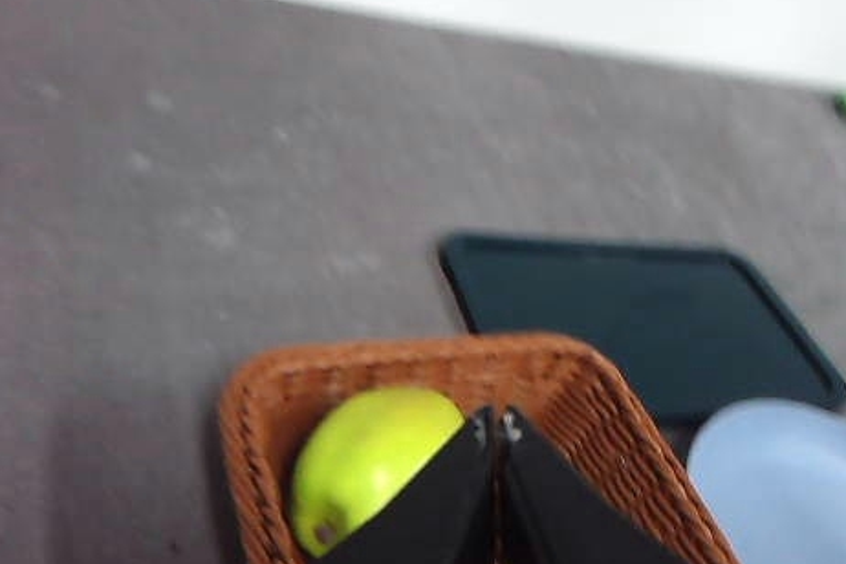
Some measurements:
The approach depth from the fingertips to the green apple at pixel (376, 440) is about 15.4 cm.
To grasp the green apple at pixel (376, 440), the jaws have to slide left.
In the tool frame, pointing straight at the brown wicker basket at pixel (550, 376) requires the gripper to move down.
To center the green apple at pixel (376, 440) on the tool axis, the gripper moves 4.5 cm left and 9.8 cm down.
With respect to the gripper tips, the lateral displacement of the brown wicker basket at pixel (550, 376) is 2.7 cm right.
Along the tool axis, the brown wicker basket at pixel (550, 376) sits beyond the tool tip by 25.8 cm.
